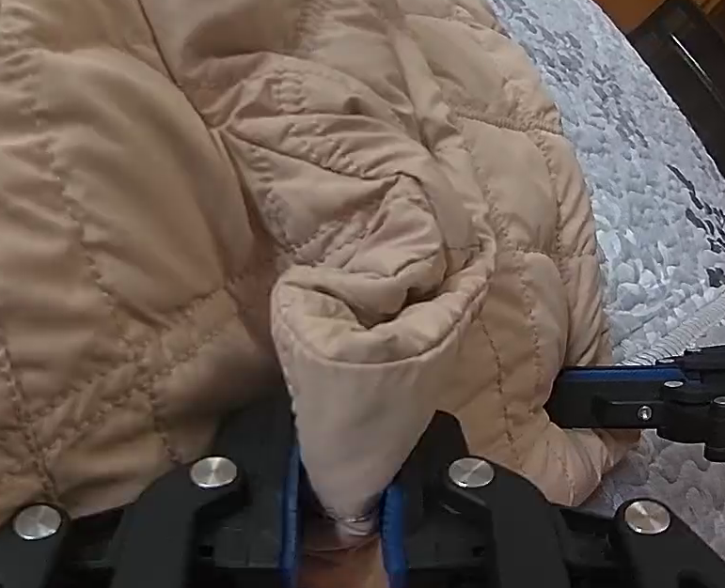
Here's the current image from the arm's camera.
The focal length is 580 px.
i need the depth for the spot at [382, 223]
approx. 11.0 cm
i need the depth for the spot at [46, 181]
approx. 8.6 cm
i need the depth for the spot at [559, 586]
approx. 6.1 cm
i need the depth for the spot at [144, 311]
approx. 9.6 cm
